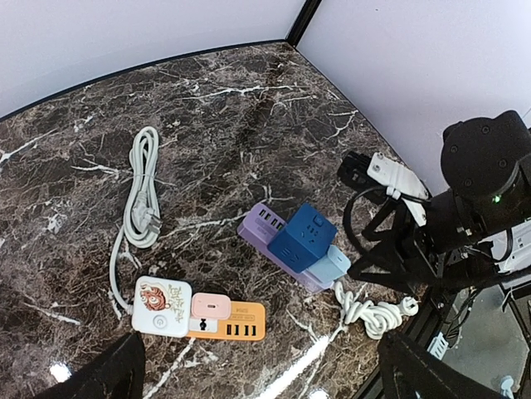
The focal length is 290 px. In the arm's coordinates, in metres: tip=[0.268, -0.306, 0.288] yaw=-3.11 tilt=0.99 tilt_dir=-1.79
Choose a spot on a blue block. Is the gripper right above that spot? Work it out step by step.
Blue block: at (304, 238)
Spot straight below the gripper: (186, 349)
Error right in the image ≈ 0.122 m
Error up in the image ≈ 0.131 m
Image right, in the arm's axes = (cos(yaw), sin(yaw)) = (cos(-3.11), sin(-3.11)) = (-1.000, -0.032)
Image up, in the arm's axes = (-sin(yaw), cos(yaw)) = (0.032, -1.000)
Move = error right × image right + error up × image up = 0.122 × (-1.000, -0.032) + 0.131 × (0.032, -1.000) = (-0.118, -0.135) m
Goal = tip + move = (0.268, -0.306) + (-0.118, -0.135) = (0.150, -0.441) m
Length of the move = √((-0.118)² + (-0.135)²) = 0.179 m
Lined up (within 0.02 m)? 0.179 ≥ 0.02, so no
